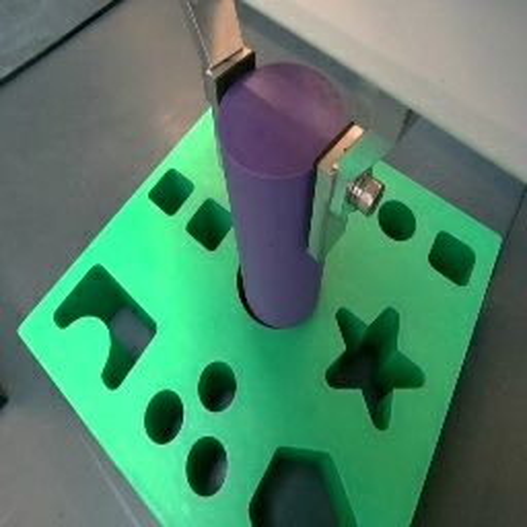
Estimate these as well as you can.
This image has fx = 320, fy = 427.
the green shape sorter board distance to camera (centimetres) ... 25.2
